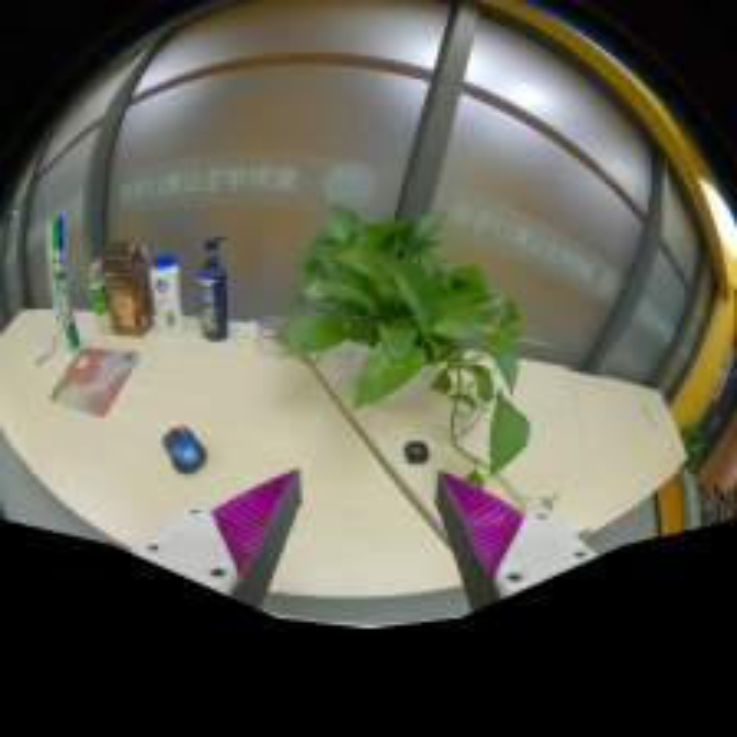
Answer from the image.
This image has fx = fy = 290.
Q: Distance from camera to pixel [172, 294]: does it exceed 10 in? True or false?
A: True
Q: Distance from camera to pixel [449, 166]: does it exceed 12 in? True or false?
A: True
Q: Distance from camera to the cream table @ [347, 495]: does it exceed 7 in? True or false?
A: True
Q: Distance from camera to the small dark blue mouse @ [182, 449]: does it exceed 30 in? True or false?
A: False
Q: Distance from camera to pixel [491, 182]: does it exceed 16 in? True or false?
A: True
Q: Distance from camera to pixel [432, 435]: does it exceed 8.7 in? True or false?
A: True
